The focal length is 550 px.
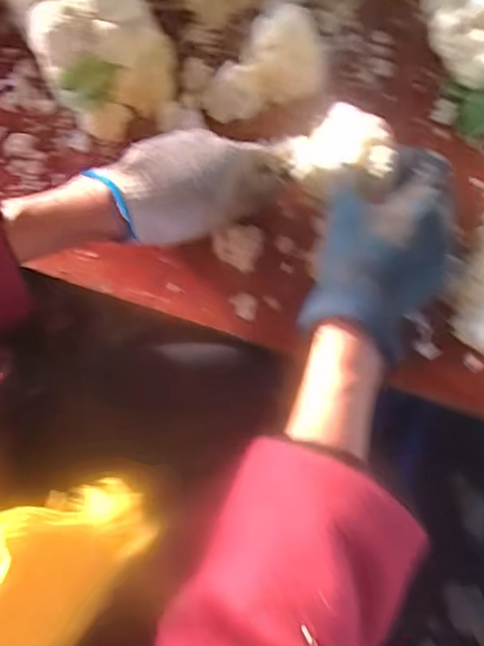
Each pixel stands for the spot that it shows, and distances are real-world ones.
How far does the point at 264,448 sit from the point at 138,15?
1.144 ft

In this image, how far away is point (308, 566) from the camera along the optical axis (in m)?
0.292

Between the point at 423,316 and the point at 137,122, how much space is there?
281mm

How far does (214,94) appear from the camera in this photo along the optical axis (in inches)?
17.23

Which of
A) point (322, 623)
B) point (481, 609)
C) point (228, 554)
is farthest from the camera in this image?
point (481, 609)

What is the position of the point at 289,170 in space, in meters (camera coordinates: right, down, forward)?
(0.036, -0.114, 0.406)

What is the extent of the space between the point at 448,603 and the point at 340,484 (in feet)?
1.584

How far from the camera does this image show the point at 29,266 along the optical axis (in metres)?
0.416

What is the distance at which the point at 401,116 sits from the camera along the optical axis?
477 millimetres

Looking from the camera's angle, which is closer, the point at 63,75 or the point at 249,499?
the point at 249,499

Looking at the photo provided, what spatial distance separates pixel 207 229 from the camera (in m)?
0.383

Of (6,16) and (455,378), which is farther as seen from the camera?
(6,16)

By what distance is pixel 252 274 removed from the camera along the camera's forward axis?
0.421 m

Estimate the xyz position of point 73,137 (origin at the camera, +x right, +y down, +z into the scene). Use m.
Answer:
(-0.143, -0.158, 0.455)

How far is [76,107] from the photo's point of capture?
1.443ft

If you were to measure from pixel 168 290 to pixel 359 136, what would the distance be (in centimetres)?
18.2

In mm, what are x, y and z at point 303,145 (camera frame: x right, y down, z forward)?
(48, -138, 421)

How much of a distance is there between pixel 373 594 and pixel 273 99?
37.3 centimetres

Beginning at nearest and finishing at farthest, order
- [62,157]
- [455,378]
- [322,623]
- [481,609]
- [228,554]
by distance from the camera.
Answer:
1. [322,623]
2. [228,554]
3. [455,378]
4. [62,157]
5. [481,609]

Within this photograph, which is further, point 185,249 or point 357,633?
point 185,249

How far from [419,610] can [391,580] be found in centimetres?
44.7

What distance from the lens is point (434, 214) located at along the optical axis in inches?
13.39

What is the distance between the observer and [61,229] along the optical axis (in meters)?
0.348
